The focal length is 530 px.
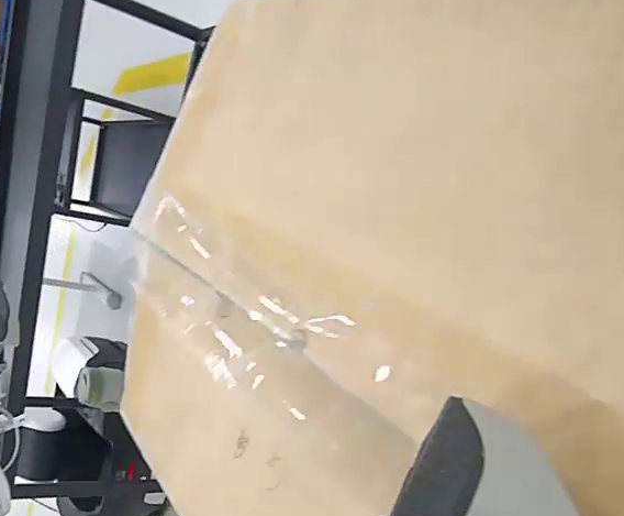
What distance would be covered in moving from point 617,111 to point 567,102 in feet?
0.039

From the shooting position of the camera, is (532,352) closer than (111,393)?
Yes

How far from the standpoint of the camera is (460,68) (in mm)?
168

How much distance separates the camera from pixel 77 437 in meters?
1.183

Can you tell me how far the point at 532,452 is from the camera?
0.299 feet

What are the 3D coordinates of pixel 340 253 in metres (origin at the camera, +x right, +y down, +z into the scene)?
(0.009, 0.000, 0.197)

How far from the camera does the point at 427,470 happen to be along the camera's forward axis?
3.68 inches

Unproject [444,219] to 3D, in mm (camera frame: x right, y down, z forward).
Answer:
(36, -9, 167)

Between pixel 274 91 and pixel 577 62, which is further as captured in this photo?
pixel 274 91

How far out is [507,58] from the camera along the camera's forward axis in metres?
0.157

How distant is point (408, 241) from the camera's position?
0.176 meters

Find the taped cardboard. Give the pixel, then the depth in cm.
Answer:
[490,239], 15.6 cm

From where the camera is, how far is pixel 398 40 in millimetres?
189

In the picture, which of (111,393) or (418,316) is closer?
(418,316)

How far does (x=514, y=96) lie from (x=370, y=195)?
0.052 metres

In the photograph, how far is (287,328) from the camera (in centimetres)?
21.0

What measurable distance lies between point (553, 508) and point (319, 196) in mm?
145

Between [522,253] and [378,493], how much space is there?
0.267ft
